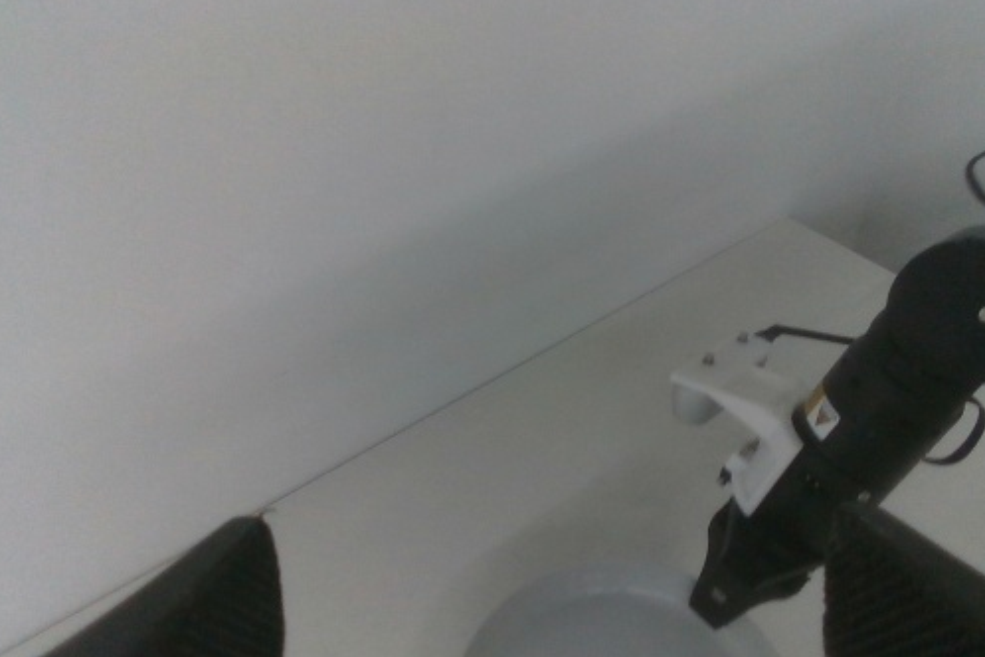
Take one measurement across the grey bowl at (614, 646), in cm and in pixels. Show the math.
True span ≈ 18.7 cm
Edges: (475, 634), (760, 634)
Span in the image = 760 - 475 = 285 px
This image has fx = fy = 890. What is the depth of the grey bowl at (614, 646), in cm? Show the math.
Distance from the camera = focal length · true span / span in the image = 890 · 18.7 / 285 = 58.4 cm
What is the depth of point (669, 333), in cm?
81.8
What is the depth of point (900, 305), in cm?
37.2
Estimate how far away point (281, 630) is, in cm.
12.1
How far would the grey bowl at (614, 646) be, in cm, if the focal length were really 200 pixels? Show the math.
Distance from the camera = focal length · true span / span in the image = 200 · 18.7 / 285 = 13.1 cm
